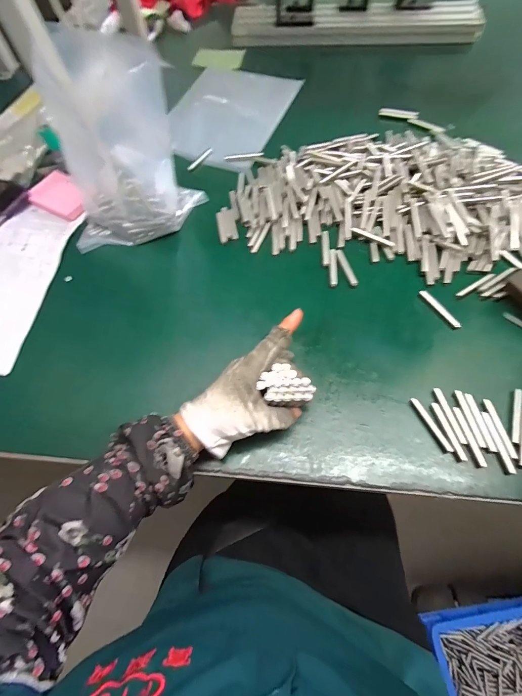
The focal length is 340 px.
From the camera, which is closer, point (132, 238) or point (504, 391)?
point (504, 391)

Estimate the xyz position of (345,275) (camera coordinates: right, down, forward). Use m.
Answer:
(0.106, -0.091, 0.423)

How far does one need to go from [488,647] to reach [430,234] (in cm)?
88.8

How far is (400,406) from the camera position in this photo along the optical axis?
34.6cm

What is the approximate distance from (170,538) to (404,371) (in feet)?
1.80

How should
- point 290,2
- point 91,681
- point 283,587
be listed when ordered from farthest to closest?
point 290,2, point 283,587, point 91,681

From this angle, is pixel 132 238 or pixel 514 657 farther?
pixel 514 657

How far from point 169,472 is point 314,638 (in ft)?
0.60

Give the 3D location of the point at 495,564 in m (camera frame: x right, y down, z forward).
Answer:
(0.567, 0.523, 0.811)

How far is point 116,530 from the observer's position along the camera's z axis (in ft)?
0.87

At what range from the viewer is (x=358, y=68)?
0.74 meters

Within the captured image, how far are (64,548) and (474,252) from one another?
52.2cm

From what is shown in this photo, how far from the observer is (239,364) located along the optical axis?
30.6 cm

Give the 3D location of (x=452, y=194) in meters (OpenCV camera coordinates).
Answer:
(0.254, -0.204, 0.445)

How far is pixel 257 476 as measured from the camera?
1.056 ft

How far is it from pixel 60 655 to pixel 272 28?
1.01 meters

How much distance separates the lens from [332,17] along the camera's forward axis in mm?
704

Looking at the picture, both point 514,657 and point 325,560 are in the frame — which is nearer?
point 325,560

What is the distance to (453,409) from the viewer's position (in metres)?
0.34

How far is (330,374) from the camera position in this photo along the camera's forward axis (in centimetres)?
36.5

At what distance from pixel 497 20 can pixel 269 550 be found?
1172 millimetres

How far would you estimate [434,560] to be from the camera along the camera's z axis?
885mm

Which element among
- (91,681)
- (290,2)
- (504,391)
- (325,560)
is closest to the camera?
(91,681)
